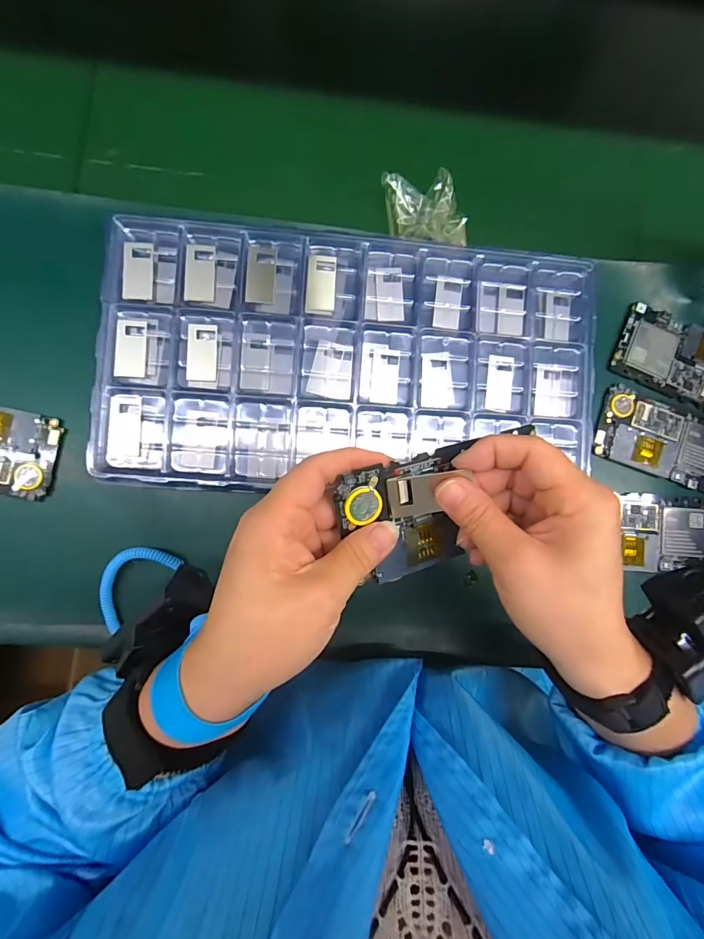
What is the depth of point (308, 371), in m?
0.329
